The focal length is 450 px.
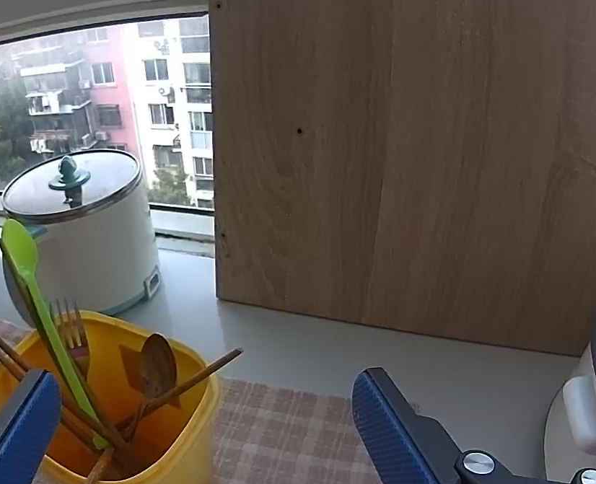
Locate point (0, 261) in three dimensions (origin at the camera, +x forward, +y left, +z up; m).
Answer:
(0.561, 0.445, -0.028)

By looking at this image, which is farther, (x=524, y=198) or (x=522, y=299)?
(x=522, y=299)

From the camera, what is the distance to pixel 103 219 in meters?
0.420

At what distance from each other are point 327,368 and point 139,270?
238 millimetres

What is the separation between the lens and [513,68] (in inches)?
13.83

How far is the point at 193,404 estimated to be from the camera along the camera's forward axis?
29.2cm

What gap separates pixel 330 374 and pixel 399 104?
26.8 cm

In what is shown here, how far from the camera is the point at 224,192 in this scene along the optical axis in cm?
46.2

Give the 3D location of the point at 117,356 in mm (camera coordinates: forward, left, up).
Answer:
(305, 133, -87)

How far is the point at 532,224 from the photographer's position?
0.407m

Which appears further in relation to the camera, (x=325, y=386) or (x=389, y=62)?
(x=325, y=386)

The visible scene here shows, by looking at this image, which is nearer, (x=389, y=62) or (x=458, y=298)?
(x=389, y=62)

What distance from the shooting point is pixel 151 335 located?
0.276 m

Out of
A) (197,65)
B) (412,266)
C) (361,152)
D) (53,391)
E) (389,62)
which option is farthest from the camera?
(197,65)

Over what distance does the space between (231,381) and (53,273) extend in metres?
0.217

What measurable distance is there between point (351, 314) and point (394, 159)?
18.0cm

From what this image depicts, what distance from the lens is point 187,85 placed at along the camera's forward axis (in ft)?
1.765

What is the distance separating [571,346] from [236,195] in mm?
432

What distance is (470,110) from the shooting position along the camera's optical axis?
1.238 feet

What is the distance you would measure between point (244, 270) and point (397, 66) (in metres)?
0.272

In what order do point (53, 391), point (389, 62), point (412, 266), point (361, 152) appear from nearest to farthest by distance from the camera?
point (53, 391), point (389, 62), point (361, 152), point (412, 266)

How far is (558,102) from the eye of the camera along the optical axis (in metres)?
0.353

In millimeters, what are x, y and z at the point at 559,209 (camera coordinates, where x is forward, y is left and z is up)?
(393, -268, 33)
